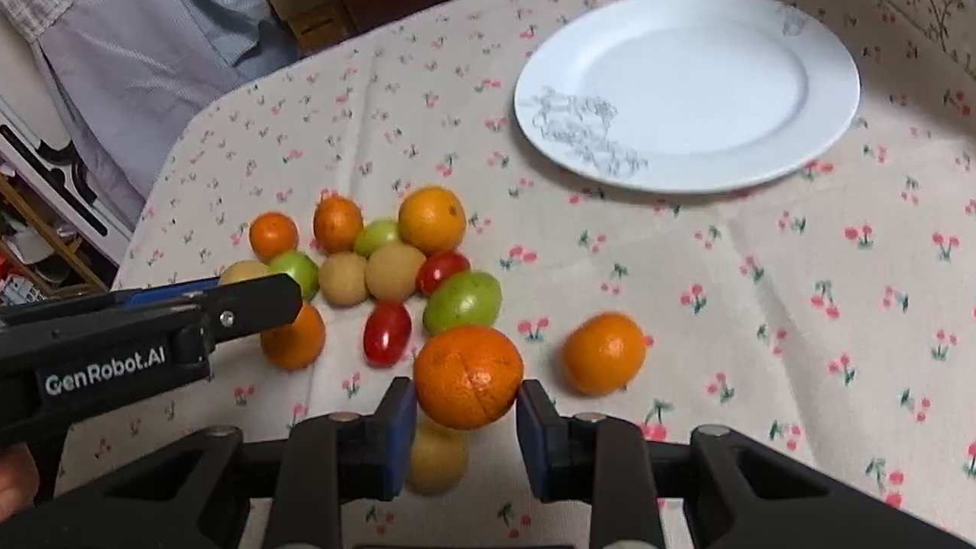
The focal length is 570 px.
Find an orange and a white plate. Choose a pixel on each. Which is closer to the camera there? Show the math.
Orange: pixel (468, 370), depth: about 14.3 cm
White plate: pixel (667, 92), depth: about 30.3 cm
Comparison: 14.3 < 30.3
Closer to the camera: orange
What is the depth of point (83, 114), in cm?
65.7
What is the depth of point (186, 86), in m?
0.68
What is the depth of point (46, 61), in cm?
61.4
